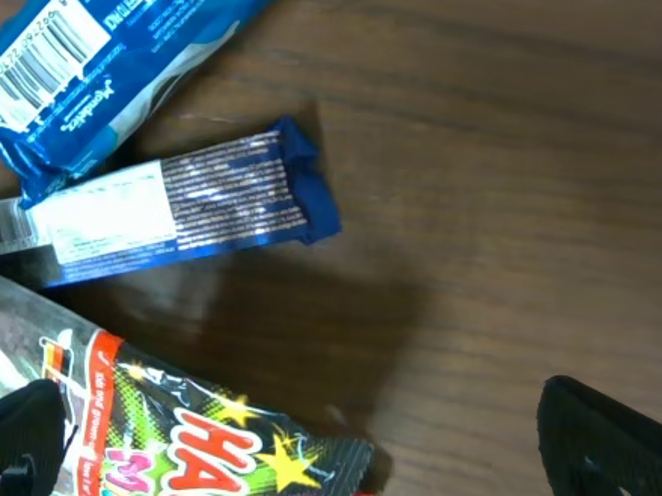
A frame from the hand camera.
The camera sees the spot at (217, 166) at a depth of 13.8cm.
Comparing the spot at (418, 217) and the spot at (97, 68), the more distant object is the spot at (418, 217).
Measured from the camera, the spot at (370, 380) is 15.9cm away.
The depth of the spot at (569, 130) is 14.3cm.
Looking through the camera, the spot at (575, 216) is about 14.6cm away.
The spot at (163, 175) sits 13.9cm from the camera.
